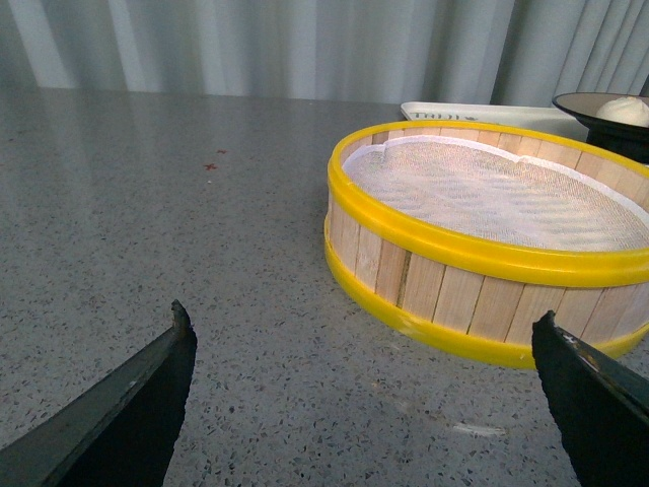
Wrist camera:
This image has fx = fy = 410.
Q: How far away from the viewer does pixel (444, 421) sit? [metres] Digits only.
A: 0.179
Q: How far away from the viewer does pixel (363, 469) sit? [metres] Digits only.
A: 0.159
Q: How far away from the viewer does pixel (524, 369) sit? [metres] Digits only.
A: 0.206
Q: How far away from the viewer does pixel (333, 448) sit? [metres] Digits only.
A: 0.165
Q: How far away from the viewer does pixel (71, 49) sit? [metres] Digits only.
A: 0.681
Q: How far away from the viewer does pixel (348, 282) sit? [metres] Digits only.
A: 0.243
